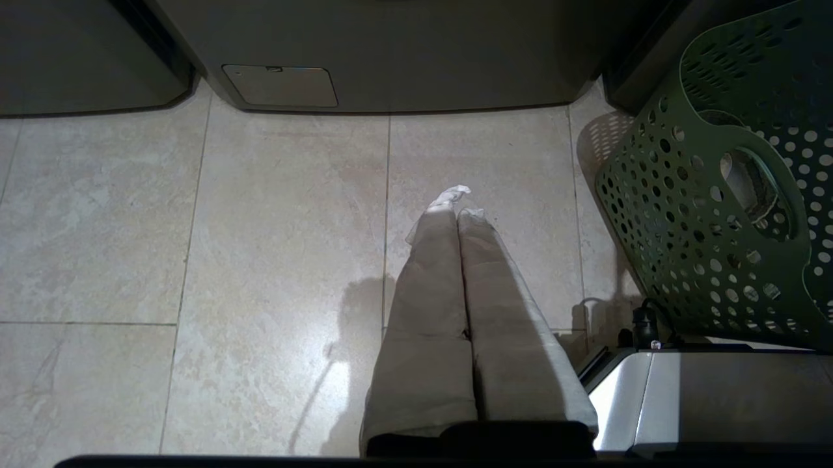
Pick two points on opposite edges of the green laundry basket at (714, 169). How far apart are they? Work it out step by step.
Real size ≈ 37.6 cm
Edge pixels: (714, 28), (714, 335)
Size in pixels = 335 - 28 = 307 px
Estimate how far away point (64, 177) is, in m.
0.721
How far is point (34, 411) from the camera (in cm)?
63.5
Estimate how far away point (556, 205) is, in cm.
74.1
